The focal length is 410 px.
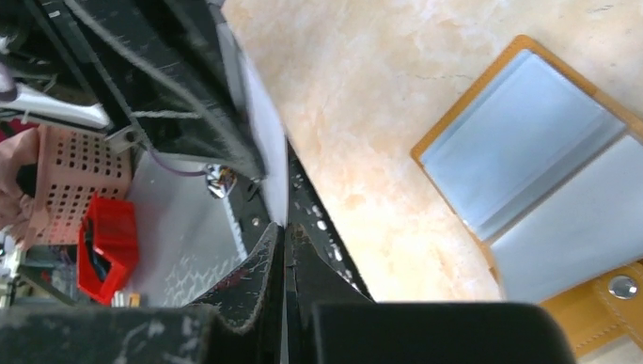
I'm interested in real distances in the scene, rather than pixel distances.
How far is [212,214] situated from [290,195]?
0.165 m

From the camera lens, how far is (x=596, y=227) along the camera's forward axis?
200mm

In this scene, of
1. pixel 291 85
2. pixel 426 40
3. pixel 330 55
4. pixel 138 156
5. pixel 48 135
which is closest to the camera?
pixel 426 40

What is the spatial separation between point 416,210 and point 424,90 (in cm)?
9.0

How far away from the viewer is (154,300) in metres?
0.640

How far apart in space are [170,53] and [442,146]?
18.7 cm

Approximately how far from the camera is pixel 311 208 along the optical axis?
38.5cm

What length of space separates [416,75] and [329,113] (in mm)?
101

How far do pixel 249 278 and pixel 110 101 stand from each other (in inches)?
5.17

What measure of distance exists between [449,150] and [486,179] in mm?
33

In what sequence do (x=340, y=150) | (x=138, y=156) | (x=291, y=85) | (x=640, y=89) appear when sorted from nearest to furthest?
1. (x=640, y=89)
2. (x=340, y=150)
3. (x=291, y=85)
4. (x=138, y=156)

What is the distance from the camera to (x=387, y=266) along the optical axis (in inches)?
12.09

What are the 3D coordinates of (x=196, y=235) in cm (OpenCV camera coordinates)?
(-17.7, 7.5, 56.3)

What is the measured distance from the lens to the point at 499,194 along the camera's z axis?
0.240 metres

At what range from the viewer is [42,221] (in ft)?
2.593

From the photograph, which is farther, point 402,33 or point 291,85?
point 291,85

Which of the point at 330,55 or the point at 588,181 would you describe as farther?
the point at 330,55

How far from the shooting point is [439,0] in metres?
0.310

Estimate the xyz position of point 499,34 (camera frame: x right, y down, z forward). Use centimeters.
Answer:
(11.6, -9.6, 26.8)

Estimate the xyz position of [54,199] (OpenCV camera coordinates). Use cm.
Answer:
(-52.8, 3.5, 76.9)

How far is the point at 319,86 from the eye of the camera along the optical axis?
0.411m

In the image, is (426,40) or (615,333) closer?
(615,333)

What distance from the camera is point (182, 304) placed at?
55.4 cm
